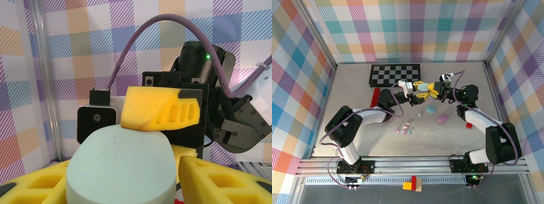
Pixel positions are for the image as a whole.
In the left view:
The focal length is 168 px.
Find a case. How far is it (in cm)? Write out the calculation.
Pixel: (123, 170)
Edges: (68, 164), (175, 164)
Size in pixels = 175 - 68 = 107 px
Real size ≈ 3.9 cm
Distance = focal length × real size / size in pixels = 168 × 3.9 / 107 = 6.1 cm
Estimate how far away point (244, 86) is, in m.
0.231
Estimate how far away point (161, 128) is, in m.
0.090
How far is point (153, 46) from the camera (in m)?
0.603
